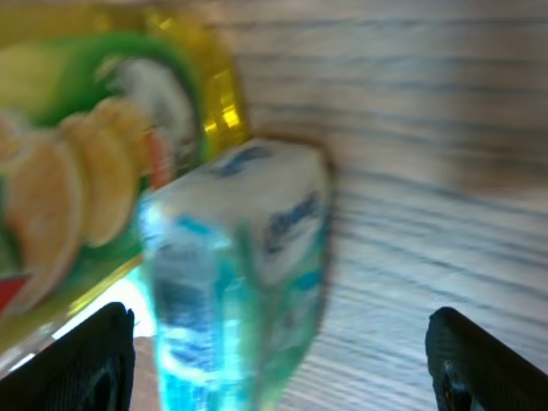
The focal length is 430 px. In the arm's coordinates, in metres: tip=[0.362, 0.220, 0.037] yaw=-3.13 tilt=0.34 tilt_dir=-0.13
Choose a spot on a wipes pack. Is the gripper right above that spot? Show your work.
Wipes pack: at (234, 222)
Spot straight below the gripper: (341, 231)
Offset right in the picture ≈ -0.012 m
Offset up in the picture ≈ 0.026 m
Picture right, in the arm's axes = (cos(yaw), sin(yaw)) = (cos(-3.13), sin(-3.13)) = (-1.000, -0.012)
Picture up, in the arm's axes = (-sin(yaw), cos(yaw)) = (0.012, -1.000)
Move = offset right · picture right + offset up · picture up = -0.012 · (-1.000, -0.012) + 0.026 · (0.012, -1.000) = (0.012, -0.026) m
New position = tip + move = (0.362, 0.220) + (0.012, -0.026) = (0.374, 0.194) m
Distance to move = √(0.012² + (-0.026)²) = 0.029 m
Lined up (within 0.02 m)? 0.029 ≥ 0.02, so no
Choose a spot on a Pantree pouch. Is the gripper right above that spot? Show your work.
Pantree pouch: at (53, 105)
Spot straight below the gripper: (341, 231)
Offset right in the picture ≈ -0.039 m
Offset up in the picture ≈ 0.050 m
Picture right, in the arm's axes = (cos(yaw), sin(yaw)) = (cos(-3.13), sin(-3.13)) = (-1.000, -0.012)
Picture up, in the arm's axes = (-sin(yaw), cos(yaw)) = (0.012, -1.000)
Move = offset right · picture right + offset up · picture up = -0.039 · (-1.000, -0.012) + 0.050 · (0.012, -1.000) = (0.040, -0.050) m
New position = tip + move = (0.362, 0.220) + (0.040, -0.050) = (0.402, 0.170) m
Distance to move = √(0.040² + (-0.050)²) = 0.064 m
Lined up (within 0.02 m)? 0.064 ≥ 0.02, so no
